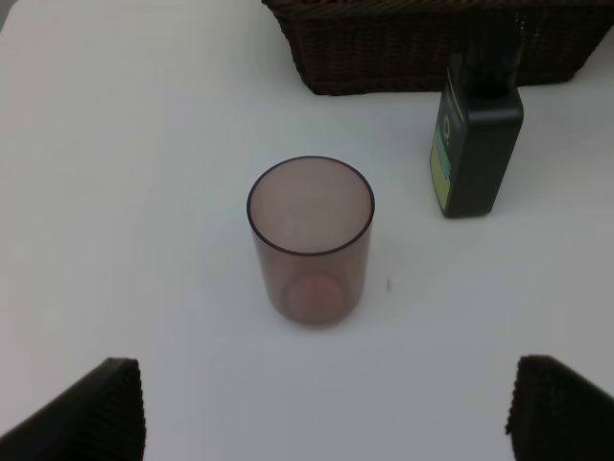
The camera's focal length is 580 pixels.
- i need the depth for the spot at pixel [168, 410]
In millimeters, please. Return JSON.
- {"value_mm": 353}
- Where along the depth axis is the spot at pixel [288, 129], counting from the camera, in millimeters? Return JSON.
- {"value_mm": 496}
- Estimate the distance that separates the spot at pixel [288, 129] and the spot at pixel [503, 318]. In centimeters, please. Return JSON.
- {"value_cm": 23.2}
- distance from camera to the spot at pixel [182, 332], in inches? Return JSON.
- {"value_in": 15.0}
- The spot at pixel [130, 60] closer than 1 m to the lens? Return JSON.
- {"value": true}
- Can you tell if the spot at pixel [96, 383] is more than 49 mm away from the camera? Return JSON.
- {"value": true}
